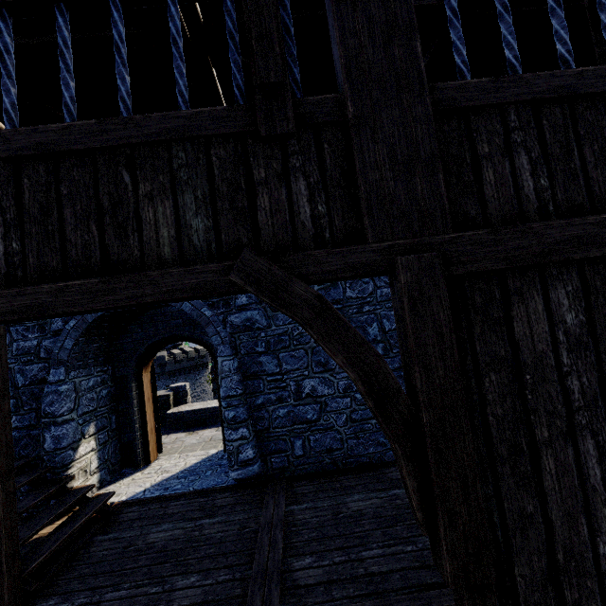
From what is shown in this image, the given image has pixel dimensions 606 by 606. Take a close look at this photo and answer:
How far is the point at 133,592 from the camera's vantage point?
3.50 m

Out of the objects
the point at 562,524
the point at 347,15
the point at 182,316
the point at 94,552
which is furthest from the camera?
the point at 182,316

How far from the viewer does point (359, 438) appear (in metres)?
5.75

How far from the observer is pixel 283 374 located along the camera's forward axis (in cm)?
581

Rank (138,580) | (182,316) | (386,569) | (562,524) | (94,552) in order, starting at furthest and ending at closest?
(182,316) > (94,552) > (138,580) > (386,569) > (562,524)

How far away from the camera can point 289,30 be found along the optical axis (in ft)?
5.84

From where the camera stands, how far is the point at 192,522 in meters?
4.69

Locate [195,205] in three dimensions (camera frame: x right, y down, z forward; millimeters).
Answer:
(-594, -536, 1674)

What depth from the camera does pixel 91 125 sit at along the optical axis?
167 centimetres

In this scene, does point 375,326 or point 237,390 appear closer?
point 237,390

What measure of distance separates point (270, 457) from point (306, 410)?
110cm

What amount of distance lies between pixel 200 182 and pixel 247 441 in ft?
16.3

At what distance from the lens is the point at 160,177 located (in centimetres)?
168

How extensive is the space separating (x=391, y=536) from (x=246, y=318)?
402 cm

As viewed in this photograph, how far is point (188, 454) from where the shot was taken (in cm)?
743

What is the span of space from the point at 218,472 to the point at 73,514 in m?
2.38

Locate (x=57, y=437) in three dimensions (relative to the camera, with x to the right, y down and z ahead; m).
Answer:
(-4.37, 2.40, 5.39)

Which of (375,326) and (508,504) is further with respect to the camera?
(375,326)

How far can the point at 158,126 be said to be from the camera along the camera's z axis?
1685 mm

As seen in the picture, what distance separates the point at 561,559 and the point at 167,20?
5048mm

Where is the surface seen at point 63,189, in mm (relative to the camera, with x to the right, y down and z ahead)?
(-1314, -622, 1665)

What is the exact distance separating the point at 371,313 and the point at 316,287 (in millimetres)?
1193

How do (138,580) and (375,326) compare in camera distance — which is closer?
(138,580)
